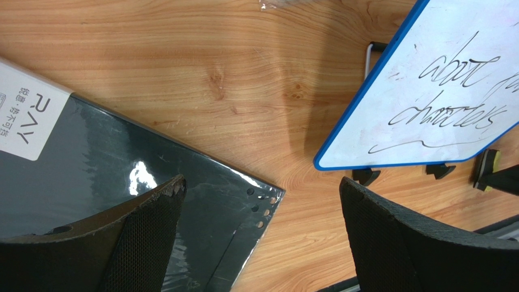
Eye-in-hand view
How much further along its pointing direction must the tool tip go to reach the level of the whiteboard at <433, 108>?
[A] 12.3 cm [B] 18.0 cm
[A] 12.3 cm
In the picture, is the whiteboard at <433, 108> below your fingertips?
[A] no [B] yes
[A] no
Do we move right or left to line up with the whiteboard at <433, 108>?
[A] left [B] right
[B] right
